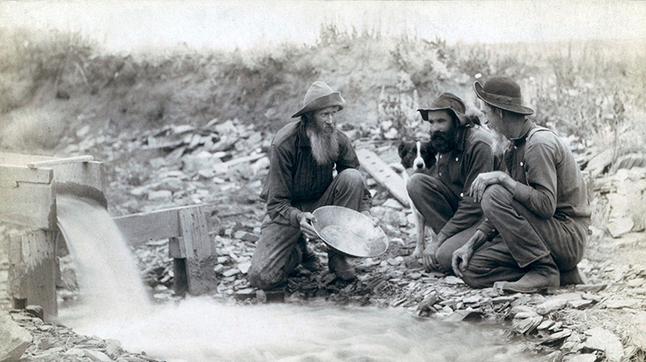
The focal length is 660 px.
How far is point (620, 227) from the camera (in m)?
5.703
